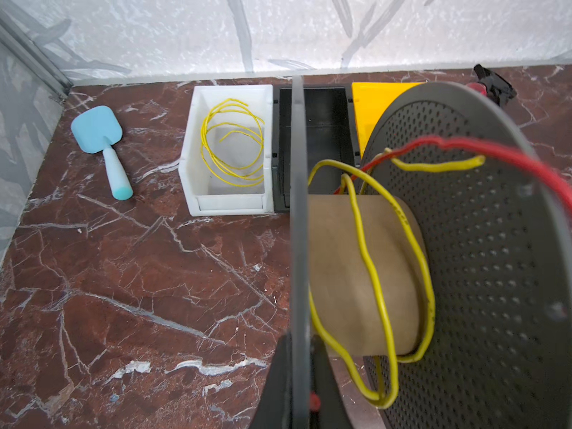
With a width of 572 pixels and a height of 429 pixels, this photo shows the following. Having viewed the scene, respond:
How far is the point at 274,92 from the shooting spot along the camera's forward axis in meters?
0.368

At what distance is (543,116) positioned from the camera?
1.382 ft

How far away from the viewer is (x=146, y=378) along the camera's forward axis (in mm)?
313

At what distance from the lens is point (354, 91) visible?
0.364 metres

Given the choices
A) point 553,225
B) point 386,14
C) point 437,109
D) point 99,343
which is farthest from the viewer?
point 386,14

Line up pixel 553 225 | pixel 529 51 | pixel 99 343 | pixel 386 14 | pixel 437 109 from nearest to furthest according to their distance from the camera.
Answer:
pixel 553 225 < pixel 437 109 < pixel 99 343 < pixel 386 14 < pixel 529 51

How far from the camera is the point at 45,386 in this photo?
0.319 meters

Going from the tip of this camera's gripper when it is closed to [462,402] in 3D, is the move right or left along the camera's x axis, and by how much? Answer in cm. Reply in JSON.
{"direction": "right", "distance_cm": 6.3}

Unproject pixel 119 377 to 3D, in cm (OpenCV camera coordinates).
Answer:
(-20.6, 19.0, 31.6)

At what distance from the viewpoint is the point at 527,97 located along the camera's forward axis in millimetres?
439

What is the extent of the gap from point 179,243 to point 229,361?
0.566 ft

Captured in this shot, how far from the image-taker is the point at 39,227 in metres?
0.399

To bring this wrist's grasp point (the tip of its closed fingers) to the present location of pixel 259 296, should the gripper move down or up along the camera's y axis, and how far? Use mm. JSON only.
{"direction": "down", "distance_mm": 57}

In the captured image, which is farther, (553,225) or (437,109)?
(437,109)

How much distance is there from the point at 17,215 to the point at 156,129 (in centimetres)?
26.2

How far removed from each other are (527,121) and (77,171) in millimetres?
811

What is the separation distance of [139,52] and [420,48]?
567mm

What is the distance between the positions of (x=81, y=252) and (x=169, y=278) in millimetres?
144

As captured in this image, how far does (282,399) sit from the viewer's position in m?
0.065

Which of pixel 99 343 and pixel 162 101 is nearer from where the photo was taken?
pixel 99 343

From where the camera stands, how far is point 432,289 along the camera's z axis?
0.098m

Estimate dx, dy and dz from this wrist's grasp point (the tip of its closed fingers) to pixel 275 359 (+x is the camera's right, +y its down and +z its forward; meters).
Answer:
(-0.009, -0.006, -0.015)

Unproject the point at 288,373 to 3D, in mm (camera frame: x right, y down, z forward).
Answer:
(1, 44, 71)

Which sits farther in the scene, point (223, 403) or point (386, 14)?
point (386, 14)

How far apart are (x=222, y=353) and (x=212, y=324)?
36 millimetres

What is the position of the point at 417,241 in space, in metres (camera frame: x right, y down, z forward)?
(0.059, 0.011, 0.104)

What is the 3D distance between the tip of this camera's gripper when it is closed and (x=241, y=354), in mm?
258
